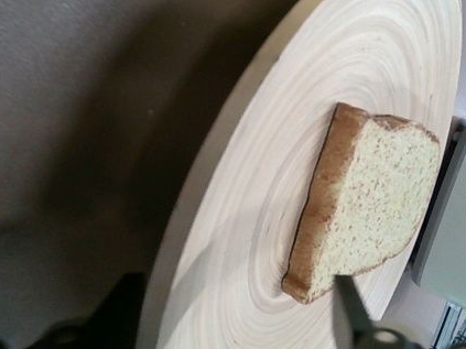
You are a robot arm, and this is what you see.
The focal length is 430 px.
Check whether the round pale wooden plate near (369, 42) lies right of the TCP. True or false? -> True
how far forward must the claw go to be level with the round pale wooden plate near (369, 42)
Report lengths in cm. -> Something like 6.2 centimetres.
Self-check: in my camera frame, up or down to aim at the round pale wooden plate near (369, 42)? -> Go up.
